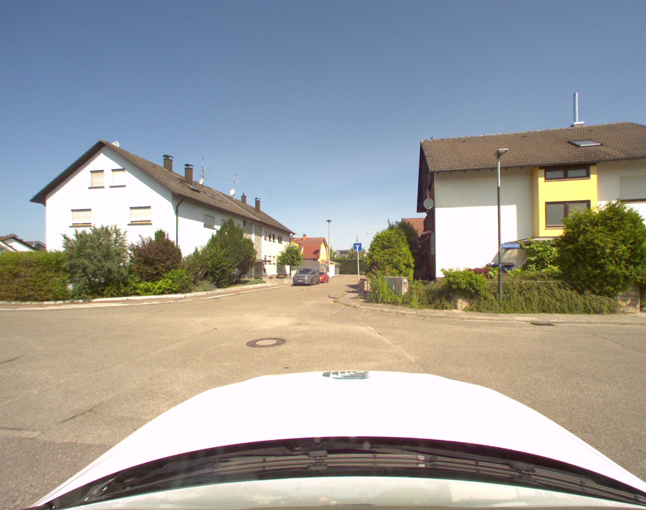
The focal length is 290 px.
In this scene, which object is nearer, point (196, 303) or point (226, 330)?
point (226, 330)

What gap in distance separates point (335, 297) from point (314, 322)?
8.08 m

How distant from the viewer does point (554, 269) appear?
11.4 metres

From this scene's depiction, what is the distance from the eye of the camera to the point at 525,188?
1518 centimetres

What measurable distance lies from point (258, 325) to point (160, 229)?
13.4m

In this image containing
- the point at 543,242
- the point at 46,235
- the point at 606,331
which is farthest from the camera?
the point at 46,235

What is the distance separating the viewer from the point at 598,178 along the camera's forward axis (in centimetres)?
1427

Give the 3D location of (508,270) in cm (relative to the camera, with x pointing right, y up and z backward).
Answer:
(867, -71, -1274)

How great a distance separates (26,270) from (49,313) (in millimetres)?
3762

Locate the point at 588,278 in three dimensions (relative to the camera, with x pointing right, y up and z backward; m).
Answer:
(8.33, -0.73, -8.39)

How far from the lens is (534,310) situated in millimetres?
8560

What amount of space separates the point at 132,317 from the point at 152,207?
12670 millimetres

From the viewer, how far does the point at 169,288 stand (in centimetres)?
1671

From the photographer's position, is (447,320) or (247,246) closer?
(447,320)

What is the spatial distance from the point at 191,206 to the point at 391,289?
16.7 metres

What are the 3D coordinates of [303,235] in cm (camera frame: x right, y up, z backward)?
(-410, 420, -6352)

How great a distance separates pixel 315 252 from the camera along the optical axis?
2354 inches

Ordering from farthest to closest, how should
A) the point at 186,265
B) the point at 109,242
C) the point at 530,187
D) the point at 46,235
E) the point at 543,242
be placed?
the point at 46,235, the point at 186,265, the point at 530,187, the point at 109,242, the point at 543,242

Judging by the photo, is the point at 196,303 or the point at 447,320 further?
the point at 196,303

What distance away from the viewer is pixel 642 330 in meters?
6.18

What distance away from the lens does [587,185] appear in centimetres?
1372

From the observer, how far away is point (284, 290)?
22.1m

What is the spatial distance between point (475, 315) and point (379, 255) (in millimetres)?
9102
